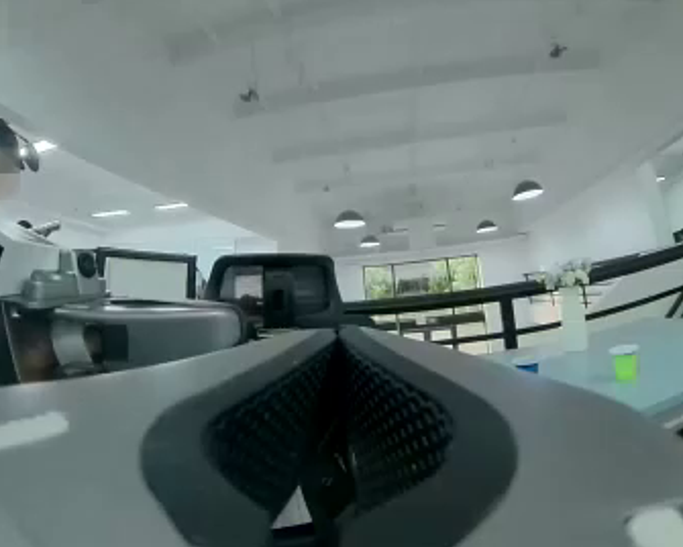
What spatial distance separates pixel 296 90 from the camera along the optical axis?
379.6 cm

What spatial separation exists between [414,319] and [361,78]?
668.8 centimetres

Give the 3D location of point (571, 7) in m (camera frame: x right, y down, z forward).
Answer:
(2.786, -2.856, 2.192)

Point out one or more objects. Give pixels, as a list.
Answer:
- green cup (624, 364)

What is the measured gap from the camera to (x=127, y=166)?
116.94 inches

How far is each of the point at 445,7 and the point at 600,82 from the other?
3.249 meters

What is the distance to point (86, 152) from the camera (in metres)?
2.436

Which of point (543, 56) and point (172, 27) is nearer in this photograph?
point (172, 27)

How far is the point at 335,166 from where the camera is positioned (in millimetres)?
5952

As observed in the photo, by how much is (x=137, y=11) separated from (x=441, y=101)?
14.140 feet

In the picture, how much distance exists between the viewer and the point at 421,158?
590.5 centimetres

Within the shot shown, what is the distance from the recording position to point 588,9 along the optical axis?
217.9cm

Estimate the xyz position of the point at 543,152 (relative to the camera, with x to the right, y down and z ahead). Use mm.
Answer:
(4527, -2428, 5751)

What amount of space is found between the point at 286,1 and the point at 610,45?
179.50 inches

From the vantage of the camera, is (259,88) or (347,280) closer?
(259,88)

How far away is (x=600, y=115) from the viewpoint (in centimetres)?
365.6

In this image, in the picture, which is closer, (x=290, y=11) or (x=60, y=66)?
(x=60, y=66)

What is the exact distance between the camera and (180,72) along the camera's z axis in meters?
2.933
